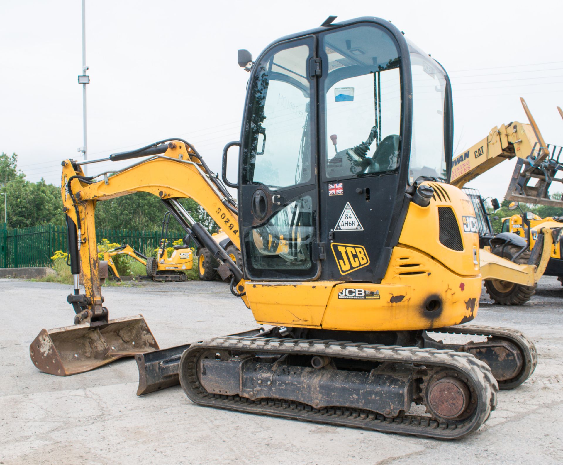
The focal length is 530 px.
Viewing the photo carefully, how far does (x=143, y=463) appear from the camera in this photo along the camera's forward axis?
3.17 metres

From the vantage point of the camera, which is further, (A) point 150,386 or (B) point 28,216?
(B) point 28,216

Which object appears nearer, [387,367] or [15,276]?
[387,367]

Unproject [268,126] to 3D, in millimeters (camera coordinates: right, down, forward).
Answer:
(-109, -866, 4312)

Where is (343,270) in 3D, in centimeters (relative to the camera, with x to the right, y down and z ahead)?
(47, 29, 393)

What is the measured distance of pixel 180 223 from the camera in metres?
5.65

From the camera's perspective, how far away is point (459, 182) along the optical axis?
13.2 m

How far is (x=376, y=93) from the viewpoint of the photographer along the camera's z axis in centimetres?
388

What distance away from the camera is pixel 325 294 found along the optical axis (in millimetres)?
3916

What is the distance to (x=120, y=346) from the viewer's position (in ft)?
20.7

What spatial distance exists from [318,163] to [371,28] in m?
1.06

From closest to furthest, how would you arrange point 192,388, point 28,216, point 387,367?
1. point 387,367
2. point 192,388
3. point 28,216

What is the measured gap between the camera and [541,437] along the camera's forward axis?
3.47m

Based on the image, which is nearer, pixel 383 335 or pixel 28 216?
pixel 383 335

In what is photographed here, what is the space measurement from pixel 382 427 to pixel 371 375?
13.7 inches

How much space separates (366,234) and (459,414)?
1.35m

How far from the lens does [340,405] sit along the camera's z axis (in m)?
3.72

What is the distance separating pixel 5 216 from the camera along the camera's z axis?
166 ft

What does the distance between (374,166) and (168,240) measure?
21131 millimetres

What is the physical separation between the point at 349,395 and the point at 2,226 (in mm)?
25767

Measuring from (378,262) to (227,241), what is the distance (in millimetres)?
11976

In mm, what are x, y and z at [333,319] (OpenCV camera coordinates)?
(386, 646, 3898)

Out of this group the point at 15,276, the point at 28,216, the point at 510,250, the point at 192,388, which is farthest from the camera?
the point at 28,216
